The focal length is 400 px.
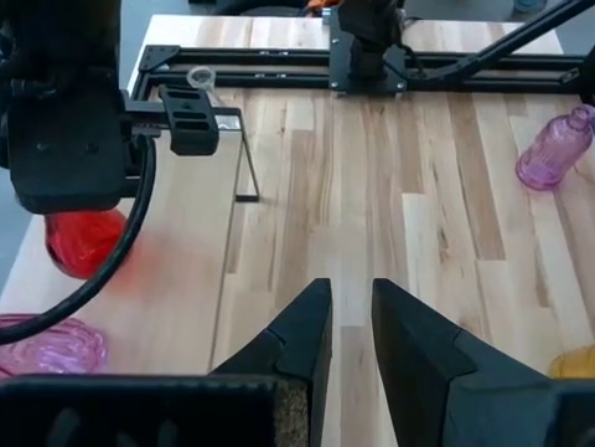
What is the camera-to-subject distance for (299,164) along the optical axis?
60.9 centimetres

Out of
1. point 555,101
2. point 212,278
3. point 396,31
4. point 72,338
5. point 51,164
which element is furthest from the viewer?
point 555,101

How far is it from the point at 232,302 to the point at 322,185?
0.689 feet

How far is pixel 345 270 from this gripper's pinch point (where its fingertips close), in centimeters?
42.1

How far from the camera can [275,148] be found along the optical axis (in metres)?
0.625

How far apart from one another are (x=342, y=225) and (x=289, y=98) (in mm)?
252

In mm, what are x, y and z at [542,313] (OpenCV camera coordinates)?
(308, 113, 483)

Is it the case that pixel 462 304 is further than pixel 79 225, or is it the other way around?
pixel 462 304

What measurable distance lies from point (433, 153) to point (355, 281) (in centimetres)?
24.5

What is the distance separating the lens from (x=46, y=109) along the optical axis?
21.0 centimetres

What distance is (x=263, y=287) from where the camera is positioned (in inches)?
20.43

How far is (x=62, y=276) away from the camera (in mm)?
377

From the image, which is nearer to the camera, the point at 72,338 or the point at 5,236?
the point at 72,338

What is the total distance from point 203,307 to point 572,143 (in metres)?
0.487

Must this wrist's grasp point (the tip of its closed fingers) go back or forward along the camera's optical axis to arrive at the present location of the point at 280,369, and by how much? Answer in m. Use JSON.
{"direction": "back", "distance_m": 0.048}

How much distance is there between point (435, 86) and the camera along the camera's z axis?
0.663m

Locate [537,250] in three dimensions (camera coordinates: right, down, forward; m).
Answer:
(0.325, 0.036, 0.524)

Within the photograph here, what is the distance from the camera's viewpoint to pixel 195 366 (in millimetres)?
334

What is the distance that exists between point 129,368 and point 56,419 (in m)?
0.336

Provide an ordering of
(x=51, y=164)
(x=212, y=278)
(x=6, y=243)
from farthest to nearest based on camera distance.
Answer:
1. (x=6, y=243)
2. (x=212, y=278)
3. (x=51, y=164)

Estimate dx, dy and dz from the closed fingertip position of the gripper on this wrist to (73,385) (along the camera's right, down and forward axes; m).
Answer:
(-0.037, -0.005, -0.071)

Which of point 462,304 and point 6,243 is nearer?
point 462,304

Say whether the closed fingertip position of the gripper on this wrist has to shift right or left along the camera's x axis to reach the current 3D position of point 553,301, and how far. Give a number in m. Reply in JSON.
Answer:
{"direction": "right", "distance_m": 0.310}

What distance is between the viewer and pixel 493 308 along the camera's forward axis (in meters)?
0.490

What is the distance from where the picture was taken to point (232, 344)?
486 millimetres

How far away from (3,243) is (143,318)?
1.512m

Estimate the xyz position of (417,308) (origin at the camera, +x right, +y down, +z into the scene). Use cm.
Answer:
(2.6, 1.8, 8.4)
